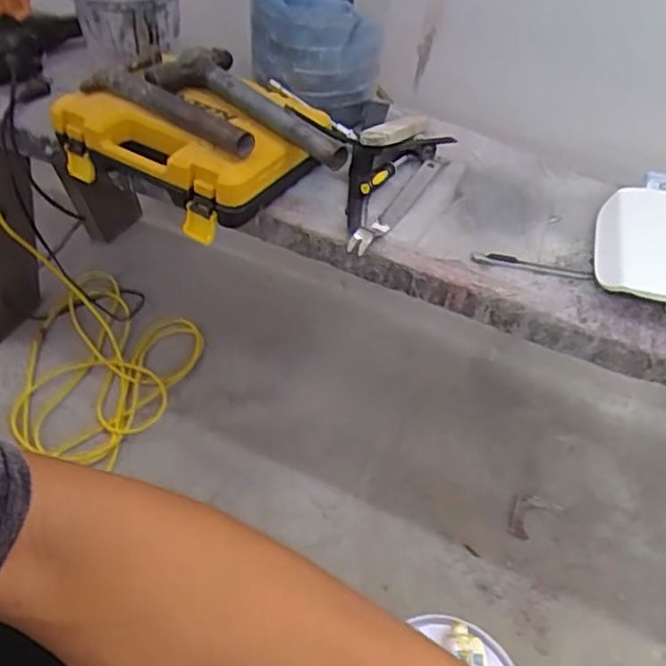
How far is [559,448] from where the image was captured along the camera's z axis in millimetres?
1038

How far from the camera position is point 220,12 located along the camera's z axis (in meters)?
0.793

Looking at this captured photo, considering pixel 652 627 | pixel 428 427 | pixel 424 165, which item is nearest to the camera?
pixel 424 165

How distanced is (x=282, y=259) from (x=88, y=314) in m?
0.373

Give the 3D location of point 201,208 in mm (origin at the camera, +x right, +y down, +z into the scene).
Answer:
(-137, -129, 679)

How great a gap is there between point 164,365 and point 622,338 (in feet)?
2.469

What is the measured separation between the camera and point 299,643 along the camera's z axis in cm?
28.4

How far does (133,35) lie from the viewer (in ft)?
2.710

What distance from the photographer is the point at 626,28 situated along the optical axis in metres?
0.955

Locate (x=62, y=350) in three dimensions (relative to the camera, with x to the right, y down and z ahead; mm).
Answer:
(-460, 30, 1107)

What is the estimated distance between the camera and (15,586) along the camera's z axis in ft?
0.910

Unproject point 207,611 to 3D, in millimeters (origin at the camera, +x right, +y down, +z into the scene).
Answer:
(-54, 121, 284)

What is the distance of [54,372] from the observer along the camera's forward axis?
3.613ft

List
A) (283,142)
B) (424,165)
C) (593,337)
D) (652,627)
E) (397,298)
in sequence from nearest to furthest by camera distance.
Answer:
(593,337), (283,142), (424,165), (652,627), (397,298)

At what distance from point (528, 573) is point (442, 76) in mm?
780

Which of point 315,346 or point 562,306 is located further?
point 315,346

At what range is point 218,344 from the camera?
112.4cm

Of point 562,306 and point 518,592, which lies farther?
point 518,592

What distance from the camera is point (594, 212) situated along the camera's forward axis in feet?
2.440

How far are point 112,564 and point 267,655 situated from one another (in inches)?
3.08

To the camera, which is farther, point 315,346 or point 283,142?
point 315,346

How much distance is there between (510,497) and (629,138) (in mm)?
654

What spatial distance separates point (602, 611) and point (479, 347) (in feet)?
1.518
